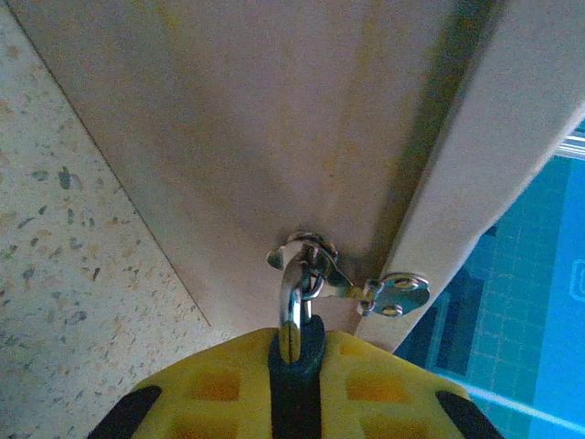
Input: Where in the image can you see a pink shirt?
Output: I'd need a view that shows the pink shirt, and this one doesn't.
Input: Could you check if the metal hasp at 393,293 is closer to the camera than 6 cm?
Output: no
